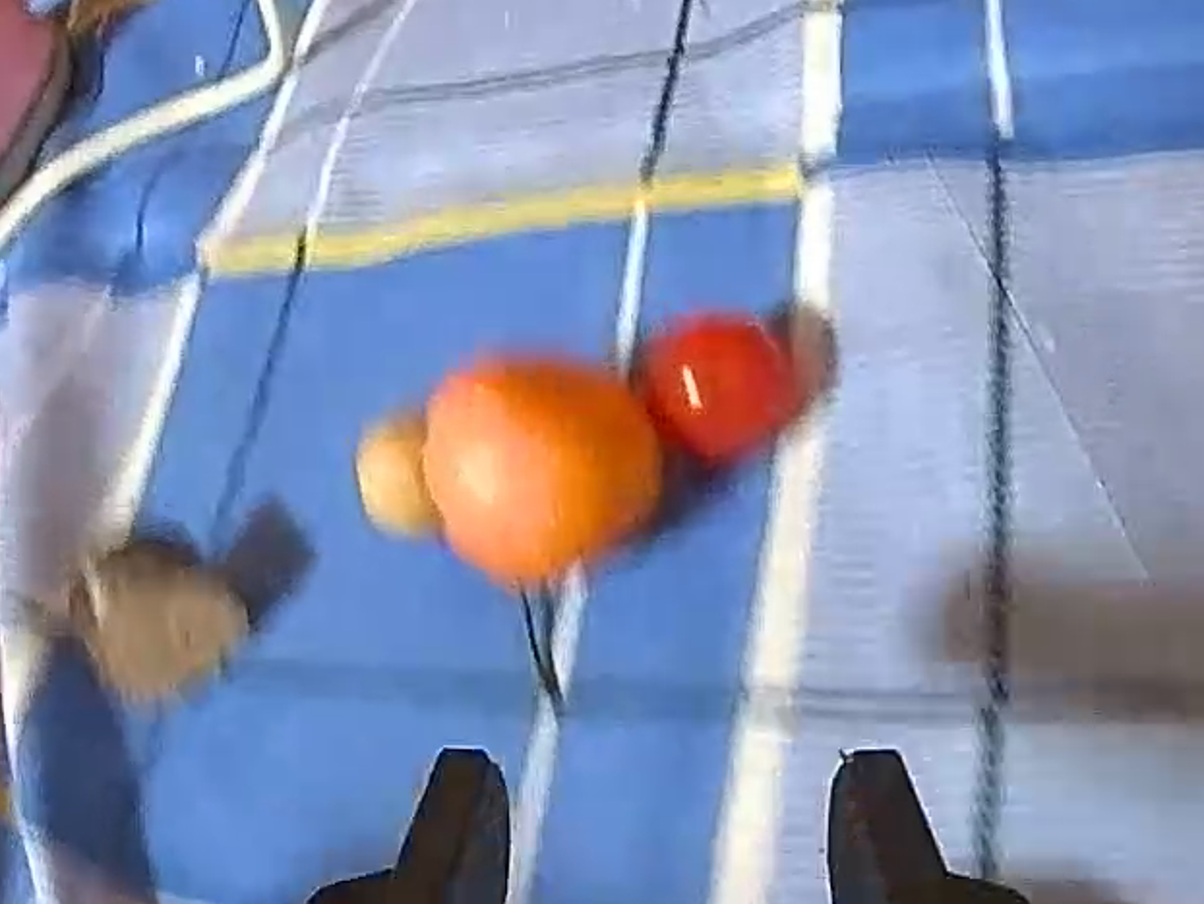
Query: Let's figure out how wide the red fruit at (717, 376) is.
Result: Something like 2.6 cm.
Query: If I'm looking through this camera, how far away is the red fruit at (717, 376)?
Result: Depth: 20.0 cm.
